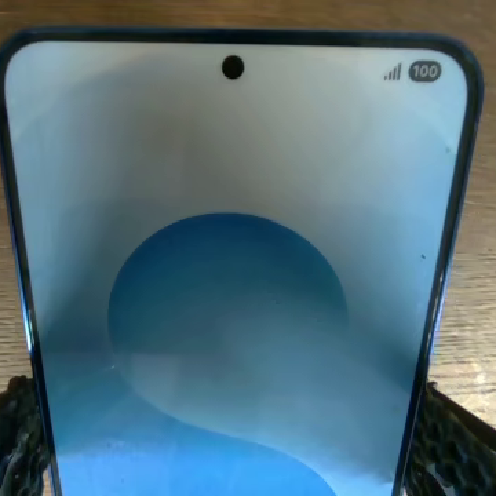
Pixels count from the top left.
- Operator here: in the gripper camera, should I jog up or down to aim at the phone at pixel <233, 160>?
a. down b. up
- b
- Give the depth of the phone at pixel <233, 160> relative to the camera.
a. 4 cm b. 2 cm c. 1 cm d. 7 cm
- d
